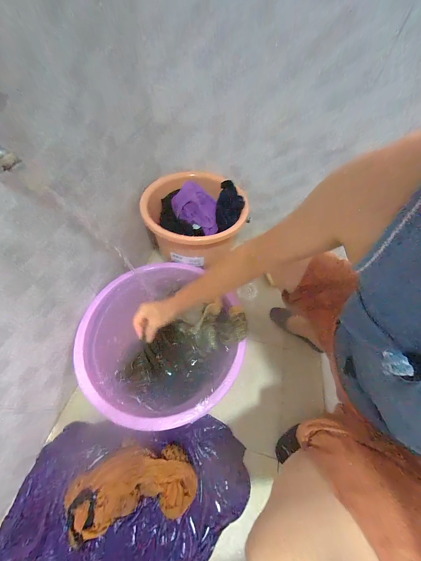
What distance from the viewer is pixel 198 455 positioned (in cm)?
50.3

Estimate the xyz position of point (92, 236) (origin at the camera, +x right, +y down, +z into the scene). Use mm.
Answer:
(-299, -112, 514)

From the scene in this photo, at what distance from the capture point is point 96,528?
406 millimetres

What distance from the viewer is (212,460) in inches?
19.72

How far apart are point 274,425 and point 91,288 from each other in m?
0.62

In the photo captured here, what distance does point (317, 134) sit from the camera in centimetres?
55.5

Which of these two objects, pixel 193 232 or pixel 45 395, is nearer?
pixel 45 395

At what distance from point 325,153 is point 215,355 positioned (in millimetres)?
643

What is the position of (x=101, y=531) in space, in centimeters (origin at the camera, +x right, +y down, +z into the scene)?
(-22.6, 52.2, 42.0)

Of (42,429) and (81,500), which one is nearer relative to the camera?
(81,500)

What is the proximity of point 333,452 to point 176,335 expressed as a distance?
1.240 feet

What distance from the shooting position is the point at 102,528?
41.8 cm

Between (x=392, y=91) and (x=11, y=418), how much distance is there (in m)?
1.08

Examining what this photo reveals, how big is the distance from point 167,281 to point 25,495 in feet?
1.91

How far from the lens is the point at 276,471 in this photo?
1.632ft

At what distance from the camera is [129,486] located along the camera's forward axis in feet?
1.45

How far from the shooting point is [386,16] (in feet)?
1.25

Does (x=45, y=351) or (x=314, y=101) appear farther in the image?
(x=314, y=101)

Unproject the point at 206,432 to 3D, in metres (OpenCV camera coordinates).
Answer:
(-0.010, 0.405, 0.540)

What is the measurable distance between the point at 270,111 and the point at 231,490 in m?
0.96

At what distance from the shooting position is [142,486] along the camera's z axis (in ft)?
1.49
